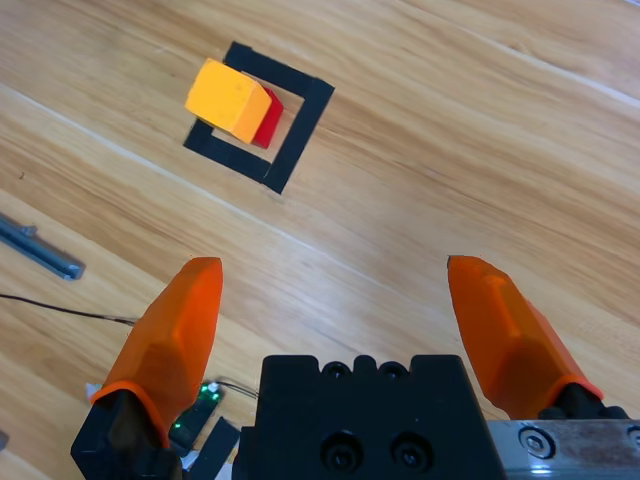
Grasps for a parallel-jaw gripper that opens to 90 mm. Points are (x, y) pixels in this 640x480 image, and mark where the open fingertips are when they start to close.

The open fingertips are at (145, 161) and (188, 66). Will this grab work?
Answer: No

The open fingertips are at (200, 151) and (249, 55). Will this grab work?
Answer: Yes

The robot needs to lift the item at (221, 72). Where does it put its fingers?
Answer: [[221, 148], [250, 72]]

